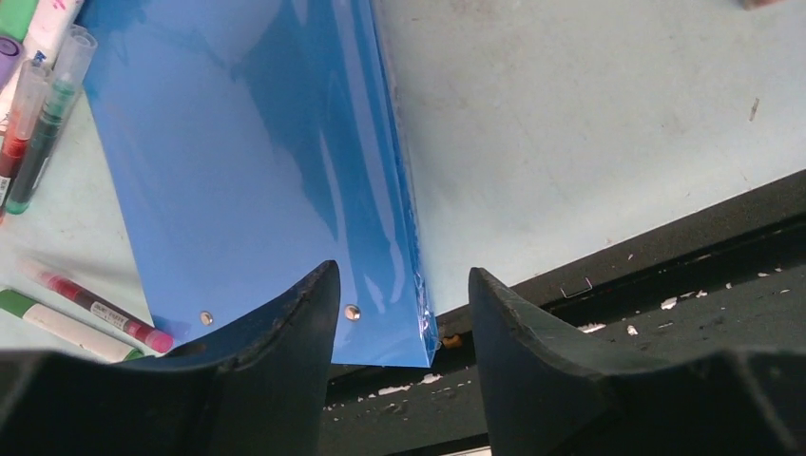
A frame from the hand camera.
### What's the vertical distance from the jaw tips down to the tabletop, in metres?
0.036 m

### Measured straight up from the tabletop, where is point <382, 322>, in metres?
0.019 m

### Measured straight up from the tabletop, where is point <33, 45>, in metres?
0.016 m

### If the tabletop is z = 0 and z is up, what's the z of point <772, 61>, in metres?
0.000 m

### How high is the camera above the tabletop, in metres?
0.163 m

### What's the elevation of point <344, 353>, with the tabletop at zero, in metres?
0.019 m

